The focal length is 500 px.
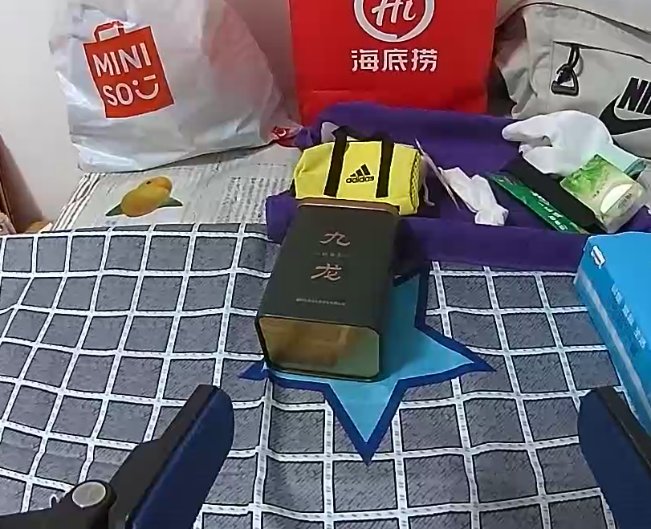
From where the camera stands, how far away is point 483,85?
53.1 centimetres

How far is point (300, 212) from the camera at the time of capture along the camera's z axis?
0.37 meters

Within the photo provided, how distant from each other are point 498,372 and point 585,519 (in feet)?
0.40

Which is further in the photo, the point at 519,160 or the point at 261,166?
the point at 261,166

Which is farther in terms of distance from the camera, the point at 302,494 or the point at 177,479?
the point at 302,494

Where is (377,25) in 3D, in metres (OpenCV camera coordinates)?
(0.049, -0.260, 0.490)

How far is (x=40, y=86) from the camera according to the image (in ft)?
2.15

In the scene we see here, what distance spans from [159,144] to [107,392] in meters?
0.29

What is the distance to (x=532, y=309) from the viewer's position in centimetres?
36.5

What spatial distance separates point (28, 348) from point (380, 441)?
0.981ft

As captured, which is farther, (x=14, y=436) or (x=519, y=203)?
(x=519, y=203)

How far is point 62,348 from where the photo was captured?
0.36 m

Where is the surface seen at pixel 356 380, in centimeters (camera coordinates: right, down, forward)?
(2.0, 8.0, 33.4)

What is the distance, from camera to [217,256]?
16.38 inches

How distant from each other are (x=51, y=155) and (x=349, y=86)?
0.54m

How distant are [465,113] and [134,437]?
1.536 ft

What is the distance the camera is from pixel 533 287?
1.243 feet

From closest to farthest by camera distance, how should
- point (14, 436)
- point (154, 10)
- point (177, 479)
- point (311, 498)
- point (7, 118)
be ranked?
1. point (177, 479)
2. point (311, 498)
3. point (14, 436)
4. point (154, 10)
5. point (7, 118)

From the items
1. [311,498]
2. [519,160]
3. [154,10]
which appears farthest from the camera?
[519,160]

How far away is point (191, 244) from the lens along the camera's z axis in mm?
424

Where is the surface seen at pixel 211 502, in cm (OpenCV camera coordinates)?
(-7.3, 14.2, 27.0)

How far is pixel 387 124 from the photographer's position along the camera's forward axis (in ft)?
1.78

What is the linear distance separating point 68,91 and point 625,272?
0.57 m
